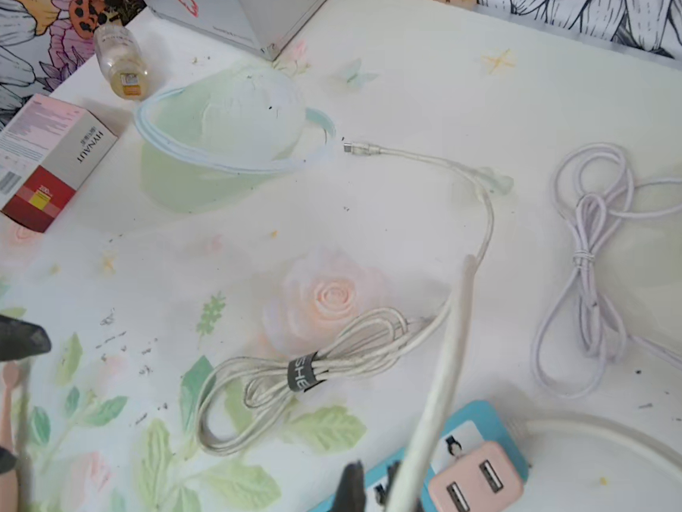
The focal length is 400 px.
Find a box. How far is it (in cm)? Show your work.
Position in the image: (30, 169)
Opposite edges: (2, 131), (76, 190)
Size in the image = sqrt((76 - 2)**2 + (190 - 131)**2) = 95 px
Physical size ~ 10.6 cm
Distance from the camera = focal length * physical size / size in the image = 400 * 10.6 / 95 = 44.6 cm
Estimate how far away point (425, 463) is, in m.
0.078
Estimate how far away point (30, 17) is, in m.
0.548
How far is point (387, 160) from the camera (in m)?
0.378
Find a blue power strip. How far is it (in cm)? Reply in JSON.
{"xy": [474, 427], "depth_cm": 23.7}
